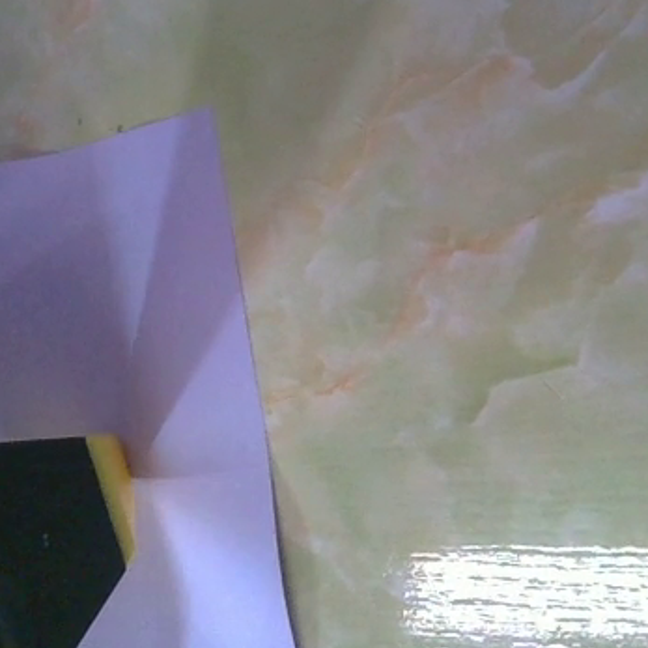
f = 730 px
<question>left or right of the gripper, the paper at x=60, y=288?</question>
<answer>left</answer>
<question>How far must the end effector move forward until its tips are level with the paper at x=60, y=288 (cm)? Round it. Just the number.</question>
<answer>13</answer>
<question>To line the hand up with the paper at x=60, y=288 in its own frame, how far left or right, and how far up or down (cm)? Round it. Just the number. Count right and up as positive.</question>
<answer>(-9, -3)</answer>
